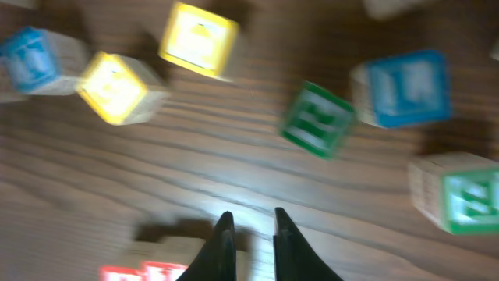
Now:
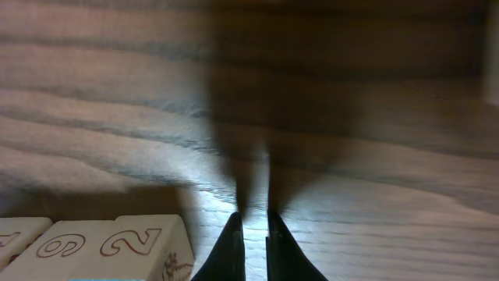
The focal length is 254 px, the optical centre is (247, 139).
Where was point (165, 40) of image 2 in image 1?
[262, 160]
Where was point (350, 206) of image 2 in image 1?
[348, 258]
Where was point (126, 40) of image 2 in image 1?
[243, 157]
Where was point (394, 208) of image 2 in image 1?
[374, 263]
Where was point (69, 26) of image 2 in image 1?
[217, 147]
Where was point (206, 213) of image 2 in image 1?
[263, 253]
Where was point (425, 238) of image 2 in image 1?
out of view
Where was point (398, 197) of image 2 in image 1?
[375, 256]
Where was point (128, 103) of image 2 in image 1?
[235, 185]
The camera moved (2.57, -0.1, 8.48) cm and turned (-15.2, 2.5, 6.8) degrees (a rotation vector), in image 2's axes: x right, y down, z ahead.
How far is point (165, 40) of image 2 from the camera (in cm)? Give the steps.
Match in image 1: (262, 160)
Lens distortion: small
Without the rotation = (262, 160) rotated by (15.2, -2.5, -6.8) degrees = (249, 91)
Disparity in x = 249 − 165 = 84 px
Pixels from centre = 249 − 247 = 2 px
Depth = (focal length × move right − pixels from centre × move ahead) / disparity = (254 × 2.57 − 2 × 8.48) / 84 = (652.78 − 16.96) / 84 = 635.82 / 84 = 7.6 cm
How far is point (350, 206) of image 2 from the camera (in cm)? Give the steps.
Match in image 1: (348, 258)
Lens distortion: small
Without the rotation = (348, 258) rotated by (15.2, -2.5, -6.8) degrees = (337, 172)
Disparity in y = 172 − 206 = -34 px
Pixels from centre = 172 − 139 = 33 px
Depth = (focal length × move down − pixels from centre × move ahead) / disparity = (254 × (-0.1) − 33 × 8.48) / (-34) = (-25.4 − 279.84) / (-34) = -305.24 / (-34) = 9.0 cm
